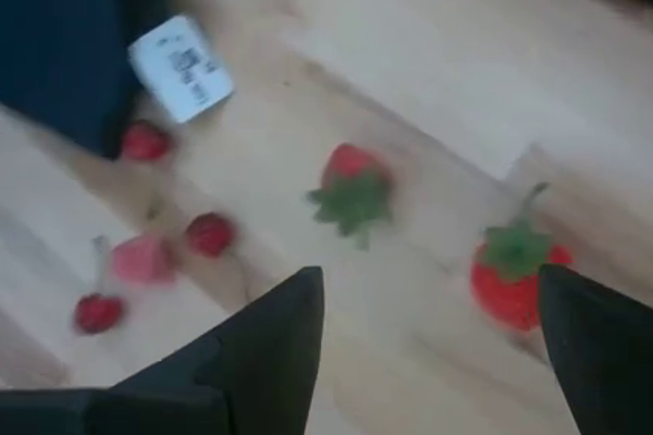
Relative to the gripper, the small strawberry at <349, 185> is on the left.
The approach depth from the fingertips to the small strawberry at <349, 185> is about 99 mm.
